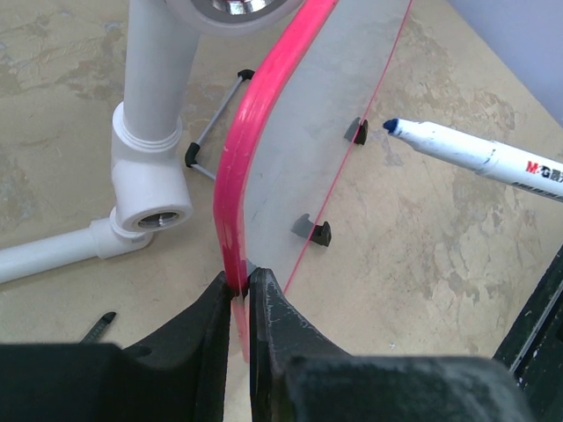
Which one is closer up, the spot at pixel column 541, row 127 or the spot at pixel column 325, row 117? -> The nearer one is the spot at pixel column 325, row 117.
depth of the spot at pixel column 56, row 134
Use meters. -> That's 0.347 meters.
Which object lies further away from the lens, the spot at pixel column 416, row 53 or the spot at pixel column 427, row 301? -> The spot at pixel column 416, row 53 lies farther out.
How far does the spot at pixel column 493, row 20 lie from the point of view of this shot (meters)? -> Approximately 0.691 meters.
